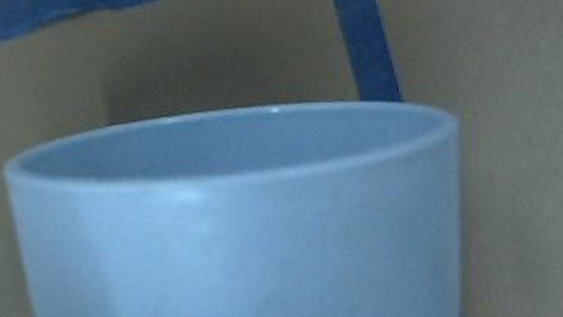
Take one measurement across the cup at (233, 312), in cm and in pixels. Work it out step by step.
True size ≈ 7.9 cm
Opposite edges: (34, 312), (458, 312)
Size in the image = 458 - 34 = 424 px
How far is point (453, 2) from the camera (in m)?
0.186
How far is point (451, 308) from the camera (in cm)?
14.5
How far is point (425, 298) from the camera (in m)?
0.133
